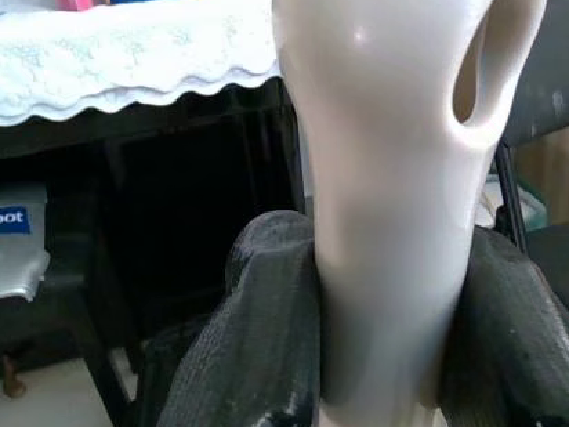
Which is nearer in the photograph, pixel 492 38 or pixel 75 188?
pixel 492 38

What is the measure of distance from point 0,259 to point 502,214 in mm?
652

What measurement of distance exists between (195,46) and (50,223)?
334mm

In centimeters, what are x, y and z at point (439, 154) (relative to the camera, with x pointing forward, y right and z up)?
(6.0, 1.7, 0.7)

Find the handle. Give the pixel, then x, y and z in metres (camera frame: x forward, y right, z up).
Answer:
(376,148), at (0.060, 0.010, 0.007)

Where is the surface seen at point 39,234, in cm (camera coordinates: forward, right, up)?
(79.5, -33.0, -2.7)

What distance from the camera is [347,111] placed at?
0.060 metres

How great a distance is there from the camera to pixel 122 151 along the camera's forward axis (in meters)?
0.923

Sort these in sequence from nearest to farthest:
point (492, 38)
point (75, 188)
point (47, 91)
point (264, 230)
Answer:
point (492, 38)
point (264, 230)
point (47, 91)
point (75, 188)

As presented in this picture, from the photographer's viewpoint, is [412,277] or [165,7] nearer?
[412,277]

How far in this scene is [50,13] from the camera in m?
0.717

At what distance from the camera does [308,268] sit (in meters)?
0.077

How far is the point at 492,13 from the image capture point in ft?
0.196

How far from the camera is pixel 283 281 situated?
7.4cm

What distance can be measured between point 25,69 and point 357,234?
707mm

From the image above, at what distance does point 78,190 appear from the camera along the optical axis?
0.892 m

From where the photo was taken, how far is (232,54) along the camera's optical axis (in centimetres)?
71.9

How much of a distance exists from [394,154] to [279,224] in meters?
0.028
